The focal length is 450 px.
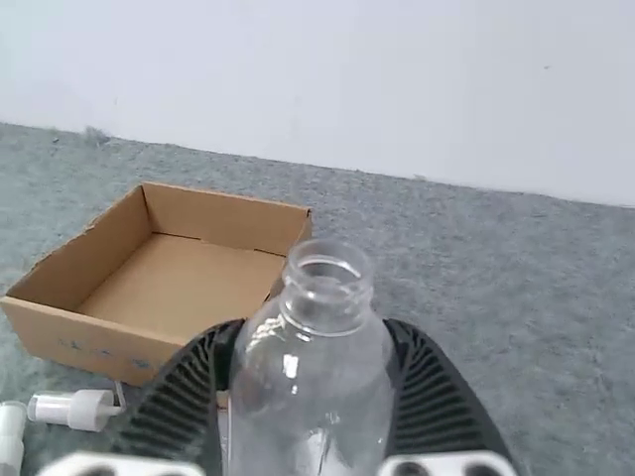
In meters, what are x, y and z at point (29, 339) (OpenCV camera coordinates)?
(-0.193, 0.065, 0.290)

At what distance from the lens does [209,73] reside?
1.633 feet

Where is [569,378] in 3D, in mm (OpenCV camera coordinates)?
(162, 94, 301)

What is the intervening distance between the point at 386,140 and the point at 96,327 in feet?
1.13

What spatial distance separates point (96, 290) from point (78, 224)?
106 mm

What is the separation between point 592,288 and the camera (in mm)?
369

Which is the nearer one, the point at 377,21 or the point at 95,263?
the point at 95,263

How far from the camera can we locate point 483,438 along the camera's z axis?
8.1cm

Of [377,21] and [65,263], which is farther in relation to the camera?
[377,21]

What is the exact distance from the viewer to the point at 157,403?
88 millimetres

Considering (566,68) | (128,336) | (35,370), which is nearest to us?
(128,336)

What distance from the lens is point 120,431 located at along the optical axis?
0.08m

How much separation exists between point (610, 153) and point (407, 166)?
0.20 metres

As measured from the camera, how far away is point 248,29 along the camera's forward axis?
1.503 ft

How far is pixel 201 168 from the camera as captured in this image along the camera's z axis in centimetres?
52.5

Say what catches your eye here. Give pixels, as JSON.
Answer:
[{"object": "clear bottle", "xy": [319, 298]}]

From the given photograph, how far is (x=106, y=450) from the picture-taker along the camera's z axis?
75 millimetres

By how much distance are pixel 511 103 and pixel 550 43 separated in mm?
60
